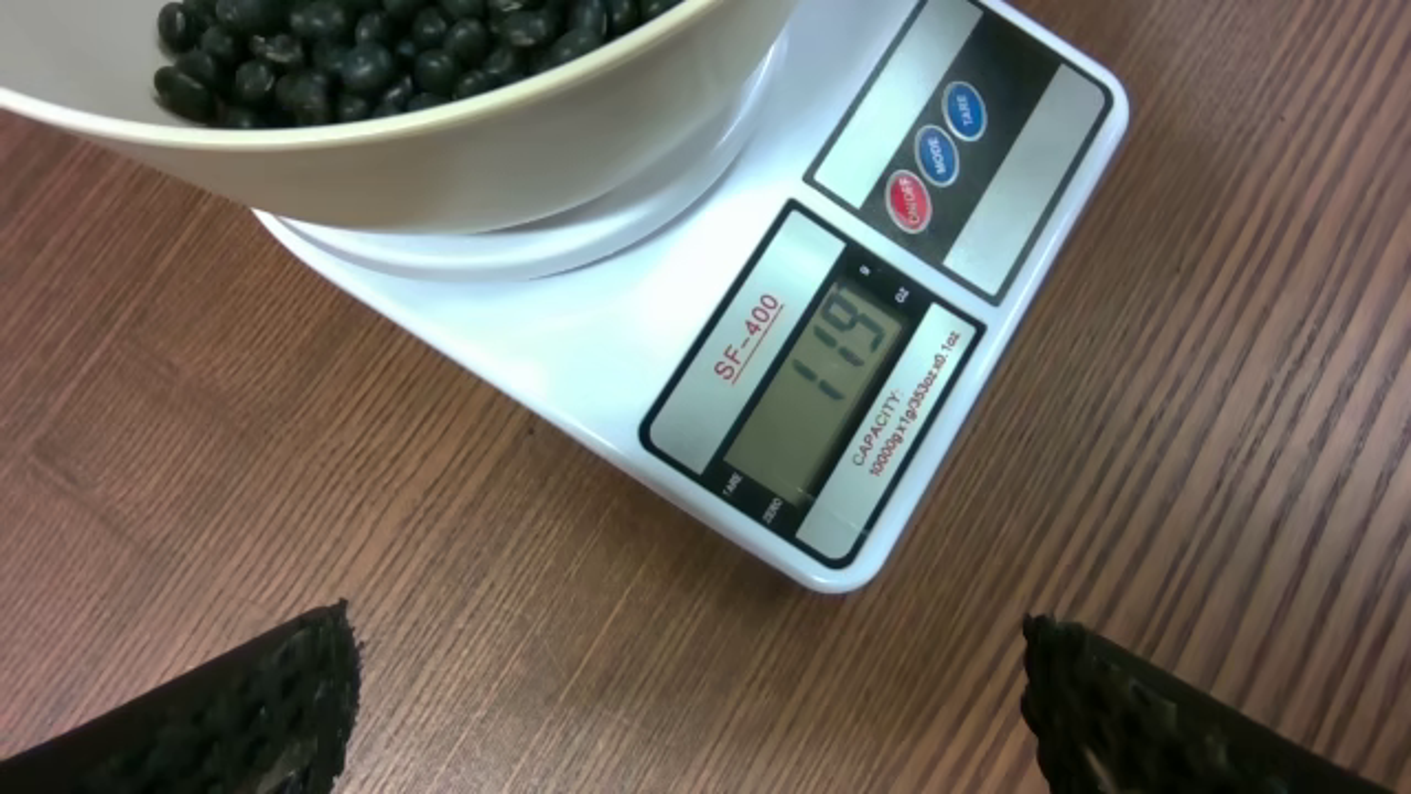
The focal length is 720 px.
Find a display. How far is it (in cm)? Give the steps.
Pixel: (834, 360)
Edges: (764, 484), (873, 300)
Size in the image = sqrt((873 - 764)^2 + (484 - 300)^2) = 214 px
Real size: about 5.0 cm
Depth = focal length * real size / size in the image = 720 * 5.0 / 214 = 16.8 cm
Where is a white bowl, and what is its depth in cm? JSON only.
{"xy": [481, 164], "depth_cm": 9.6}
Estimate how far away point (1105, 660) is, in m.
0.082
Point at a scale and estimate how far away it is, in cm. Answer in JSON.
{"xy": [746, 320], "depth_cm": 16.3}
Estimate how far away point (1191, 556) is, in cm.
17.5
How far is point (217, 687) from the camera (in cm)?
7.0
